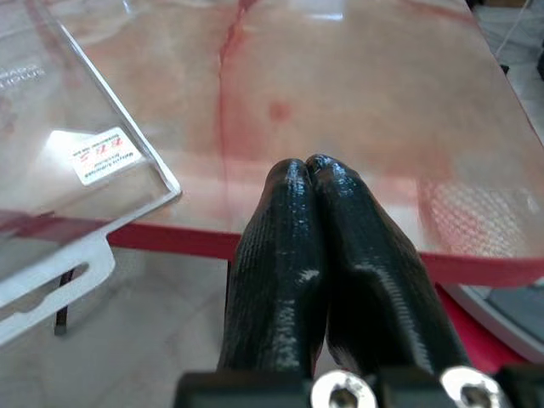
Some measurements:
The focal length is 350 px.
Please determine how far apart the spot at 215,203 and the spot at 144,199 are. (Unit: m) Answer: 0.026 metres.
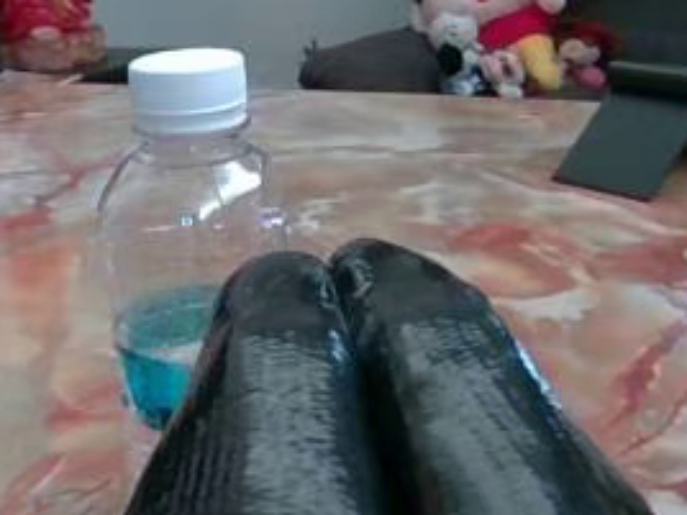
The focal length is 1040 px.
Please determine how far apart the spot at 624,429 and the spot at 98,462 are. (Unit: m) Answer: 0.177 metres.
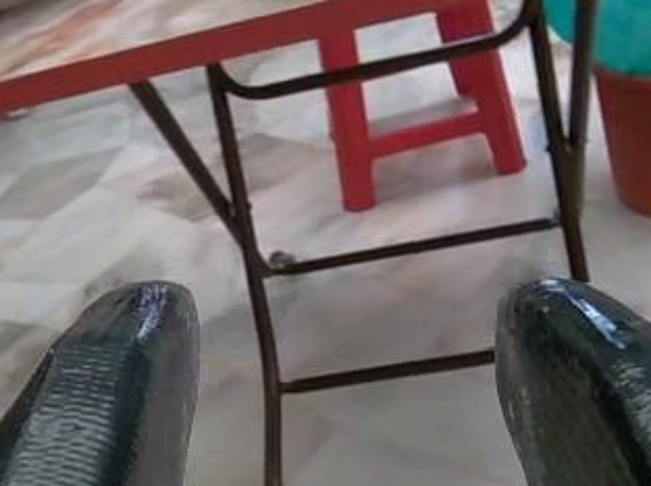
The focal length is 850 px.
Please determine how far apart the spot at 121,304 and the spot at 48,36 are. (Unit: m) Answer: 0.425 metres.
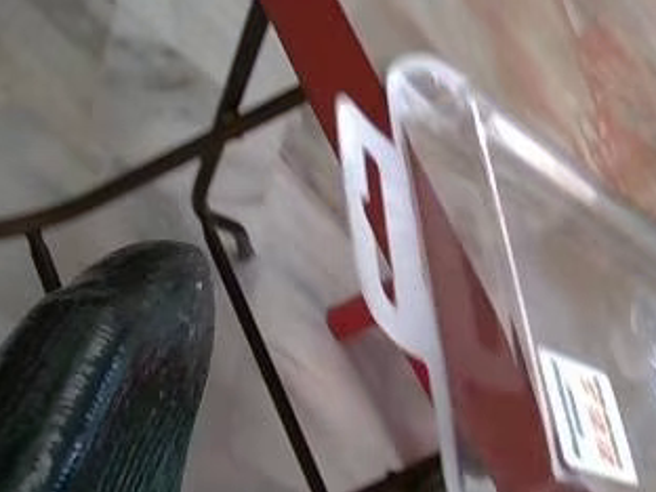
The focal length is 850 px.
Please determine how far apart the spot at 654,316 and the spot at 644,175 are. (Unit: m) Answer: 0.085 metres.
